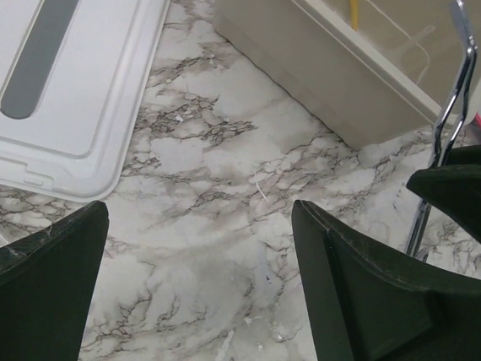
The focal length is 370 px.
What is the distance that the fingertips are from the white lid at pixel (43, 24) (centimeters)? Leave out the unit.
33.1
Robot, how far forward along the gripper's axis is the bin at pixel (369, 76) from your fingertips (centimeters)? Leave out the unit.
19.3
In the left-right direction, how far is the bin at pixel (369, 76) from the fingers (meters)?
right 0.146
